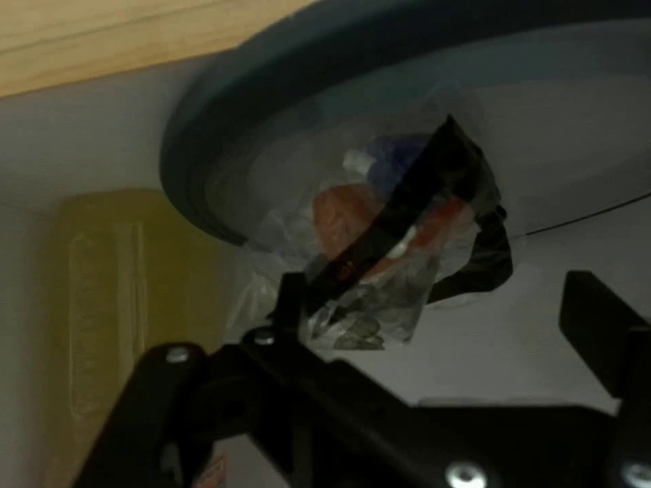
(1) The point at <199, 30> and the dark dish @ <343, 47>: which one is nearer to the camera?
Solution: The dark dish @ <343, 47>.
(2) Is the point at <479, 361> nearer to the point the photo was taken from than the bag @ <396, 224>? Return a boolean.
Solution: False
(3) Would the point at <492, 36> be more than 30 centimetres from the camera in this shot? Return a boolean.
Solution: False
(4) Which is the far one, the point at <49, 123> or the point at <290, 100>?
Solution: The point at <49, 123>.
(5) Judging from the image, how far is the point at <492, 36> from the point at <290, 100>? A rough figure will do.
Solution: 6 centimetres.
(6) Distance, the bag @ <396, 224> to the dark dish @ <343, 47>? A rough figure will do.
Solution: 7 centimetres.
